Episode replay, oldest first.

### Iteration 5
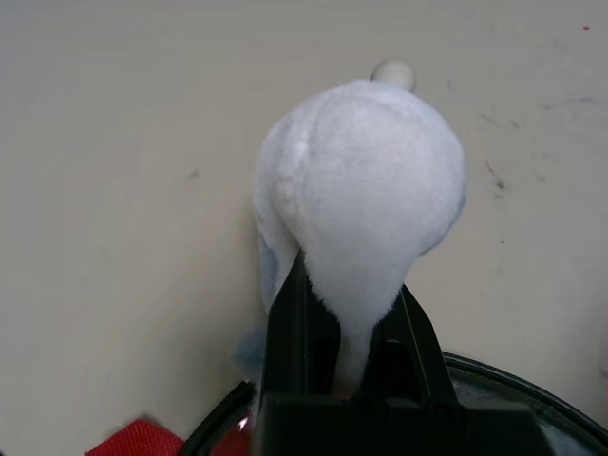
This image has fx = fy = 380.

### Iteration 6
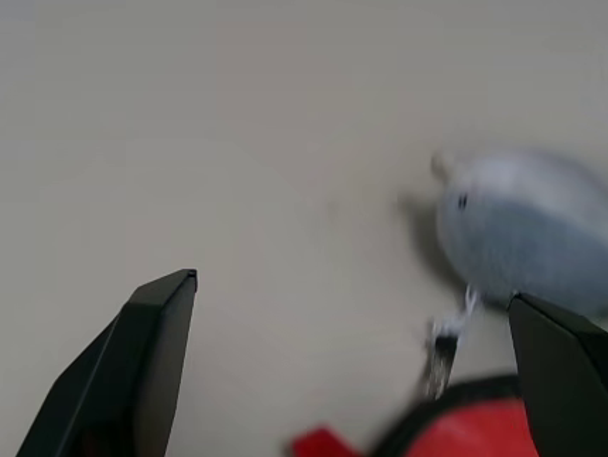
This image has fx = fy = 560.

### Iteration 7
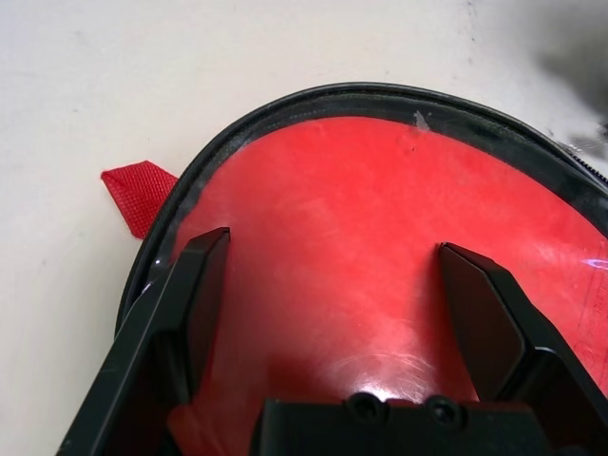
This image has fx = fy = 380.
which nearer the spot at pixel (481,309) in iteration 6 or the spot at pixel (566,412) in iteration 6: The spot at pixel (566,412) in iteration 6.
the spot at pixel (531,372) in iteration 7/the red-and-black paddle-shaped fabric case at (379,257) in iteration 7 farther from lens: The red-and-black paddle-shaped fabric case at (379,257) in iteration 7.
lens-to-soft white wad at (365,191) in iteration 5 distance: 0.104 m.
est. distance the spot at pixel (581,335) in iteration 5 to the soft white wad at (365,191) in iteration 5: 0.133 m.
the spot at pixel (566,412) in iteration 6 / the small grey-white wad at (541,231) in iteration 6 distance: 0.153 m.
